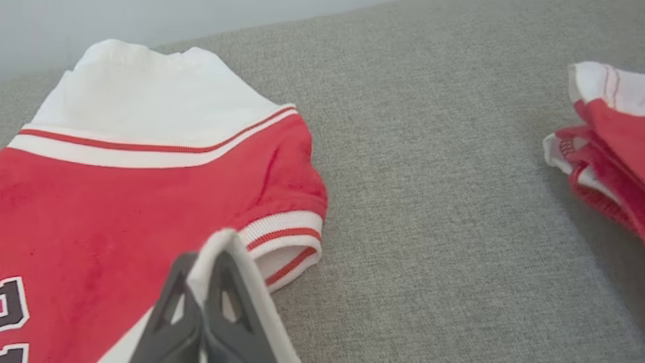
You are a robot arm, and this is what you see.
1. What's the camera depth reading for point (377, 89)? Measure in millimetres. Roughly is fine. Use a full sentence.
The depth of point (377, 89) is 272 mm.
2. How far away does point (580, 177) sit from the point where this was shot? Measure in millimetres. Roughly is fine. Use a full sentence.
The range from the camera to point (580, 177) is 197 mm.
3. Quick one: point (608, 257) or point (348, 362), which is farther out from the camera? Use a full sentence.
Out of point (348, 362) and point (608, 257), the one further from the camera is point (608, 257).
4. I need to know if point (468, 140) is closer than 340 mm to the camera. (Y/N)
Y
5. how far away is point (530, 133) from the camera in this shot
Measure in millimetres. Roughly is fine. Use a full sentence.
From where the picture was taken, point (530, 133) is about 247 mm away.
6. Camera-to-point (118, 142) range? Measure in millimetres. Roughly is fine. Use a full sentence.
From where the picture was taken, point (118, 142) is about 220 mm away.
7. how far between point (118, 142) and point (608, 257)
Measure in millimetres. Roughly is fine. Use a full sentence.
From point (118, 142) to point (608, 257) it is 219 mm.
